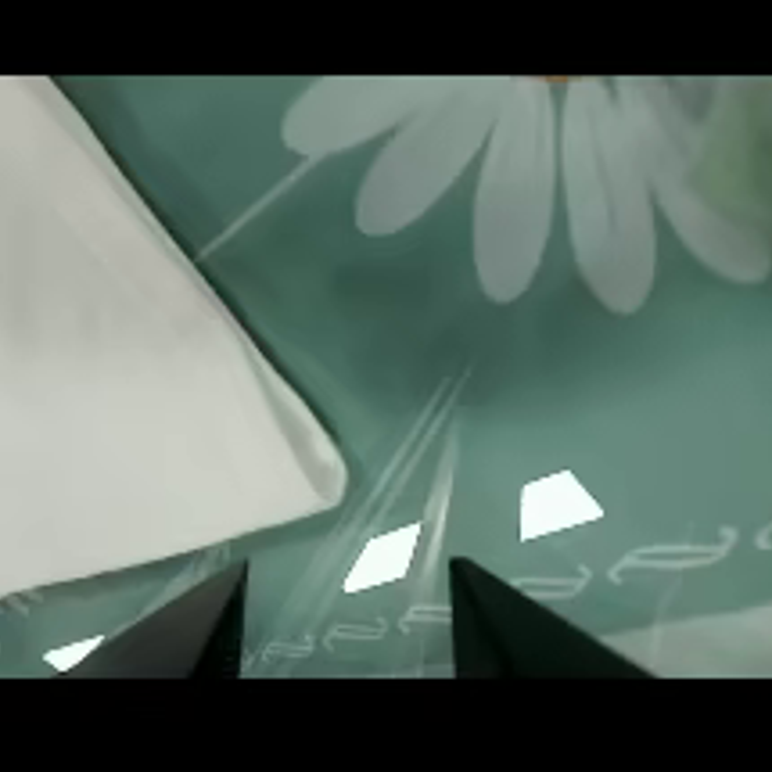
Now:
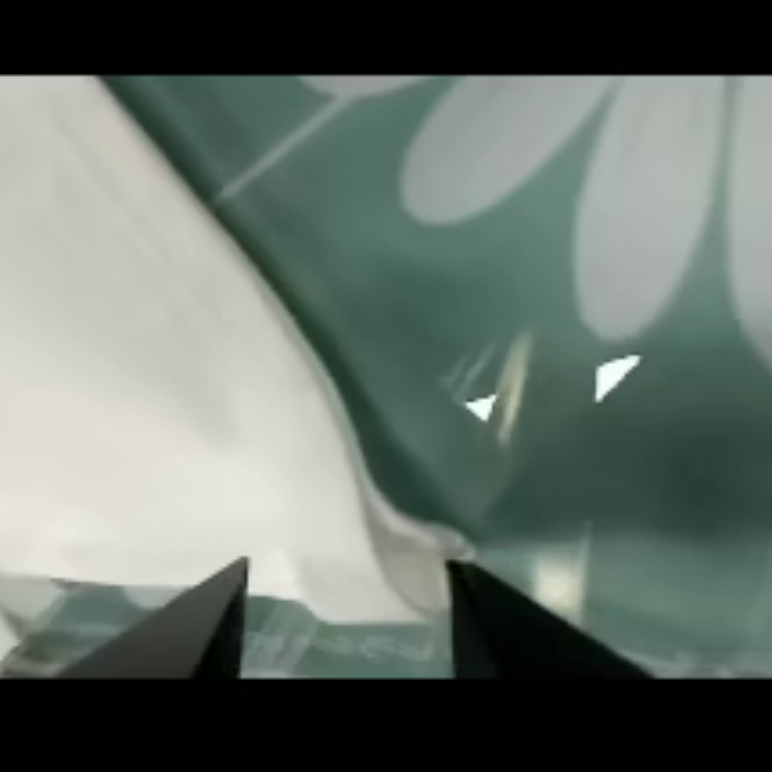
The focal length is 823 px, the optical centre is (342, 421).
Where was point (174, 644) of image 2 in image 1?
on the gripper
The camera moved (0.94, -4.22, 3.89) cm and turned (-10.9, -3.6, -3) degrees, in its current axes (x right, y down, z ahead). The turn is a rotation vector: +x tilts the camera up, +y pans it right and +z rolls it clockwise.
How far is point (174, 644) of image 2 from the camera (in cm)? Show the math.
Same point in image 1: it moves with the camera, so can't triangulate
Depth ≈ 14.2 cm
